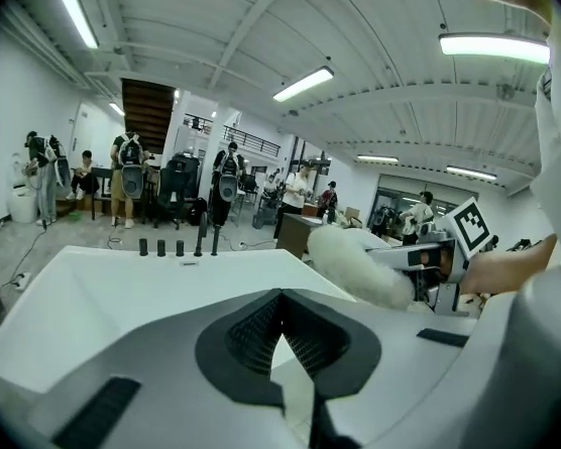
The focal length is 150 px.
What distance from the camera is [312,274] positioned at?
973mm

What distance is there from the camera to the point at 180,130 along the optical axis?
3285mm

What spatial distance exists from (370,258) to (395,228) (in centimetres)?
577.3

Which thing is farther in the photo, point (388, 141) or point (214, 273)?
point (388, 141)

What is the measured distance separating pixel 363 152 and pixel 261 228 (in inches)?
152.52

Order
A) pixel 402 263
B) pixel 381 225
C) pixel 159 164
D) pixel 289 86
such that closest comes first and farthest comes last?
pixel 402 263 → pixel 289 86 → pixel 159 164 → pixel 381 225

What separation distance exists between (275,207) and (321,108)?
2621 millimetres

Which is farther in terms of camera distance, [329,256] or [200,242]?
[200,242]

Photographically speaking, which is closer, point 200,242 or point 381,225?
point 200,242

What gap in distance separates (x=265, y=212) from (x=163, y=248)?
3.23m

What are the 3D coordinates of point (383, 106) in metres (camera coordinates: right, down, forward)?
(1.772, -1.996, 1.884)

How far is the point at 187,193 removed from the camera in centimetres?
289.6

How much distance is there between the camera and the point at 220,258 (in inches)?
33.75

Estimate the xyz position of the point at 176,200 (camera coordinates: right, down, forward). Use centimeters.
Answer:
(-169.5, -38.1, 217.3)

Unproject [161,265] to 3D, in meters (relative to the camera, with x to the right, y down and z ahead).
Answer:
(-0.613, 0.221, 0.665)

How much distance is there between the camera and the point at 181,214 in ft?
8.76

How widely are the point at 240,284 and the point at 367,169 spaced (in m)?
5.69

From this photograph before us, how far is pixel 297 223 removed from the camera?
5.597 feet

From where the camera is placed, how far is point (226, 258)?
880 mm

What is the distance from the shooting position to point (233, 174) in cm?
246.0

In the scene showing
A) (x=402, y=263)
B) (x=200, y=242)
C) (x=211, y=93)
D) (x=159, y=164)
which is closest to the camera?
(x=402, y=263)

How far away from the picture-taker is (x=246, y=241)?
2.60m

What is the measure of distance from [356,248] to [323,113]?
3269mm
